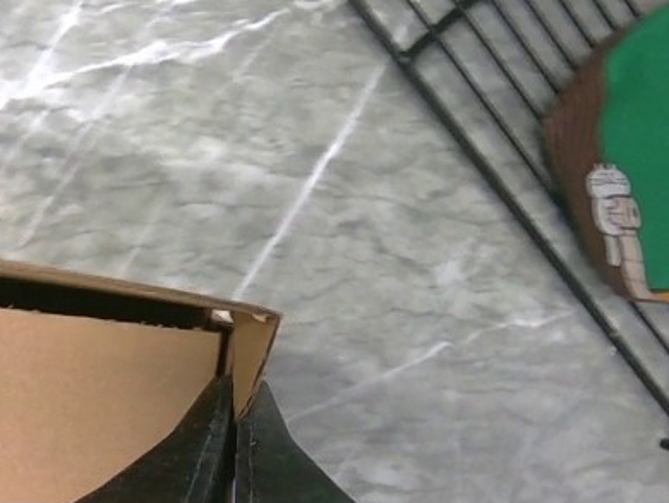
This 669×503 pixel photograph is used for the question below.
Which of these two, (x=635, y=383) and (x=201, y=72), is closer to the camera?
(x=201, y=72)

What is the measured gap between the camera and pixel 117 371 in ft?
0.463

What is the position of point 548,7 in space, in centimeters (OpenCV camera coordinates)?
(8.9, -10.2, 30.4)

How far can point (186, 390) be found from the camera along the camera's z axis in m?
0.148

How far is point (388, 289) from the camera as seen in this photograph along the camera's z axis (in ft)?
0.902

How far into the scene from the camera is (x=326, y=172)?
0.268 meters

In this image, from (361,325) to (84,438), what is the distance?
0.146m

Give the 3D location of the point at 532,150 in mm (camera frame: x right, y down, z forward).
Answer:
(82, -42, 298)

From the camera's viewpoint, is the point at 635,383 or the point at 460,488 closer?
the point at 460,488

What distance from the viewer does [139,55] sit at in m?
0.246

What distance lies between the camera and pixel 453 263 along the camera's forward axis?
0.938ft

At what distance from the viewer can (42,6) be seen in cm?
23.5

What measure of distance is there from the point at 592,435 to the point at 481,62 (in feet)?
0.552

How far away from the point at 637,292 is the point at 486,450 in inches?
3.42

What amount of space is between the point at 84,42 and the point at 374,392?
17.1 centimetres

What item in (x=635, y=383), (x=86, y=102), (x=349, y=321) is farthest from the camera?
(x=635, y=383)

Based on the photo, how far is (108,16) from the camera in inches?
9.55

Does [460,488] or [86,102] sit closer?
[86,102]

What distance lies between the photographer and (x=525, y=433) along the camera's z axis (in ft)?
0.964

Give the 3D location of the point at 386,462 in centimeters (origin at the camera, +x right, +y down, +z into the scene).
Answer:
(2.1, 8.5, 27.0)

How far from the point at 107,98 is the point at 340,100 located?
0.089 m

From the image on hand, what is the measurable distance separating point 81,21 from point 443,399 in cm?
20.1

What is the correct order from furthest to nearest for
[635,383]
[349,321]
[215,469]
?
[635,383], [349,321], [215,469]
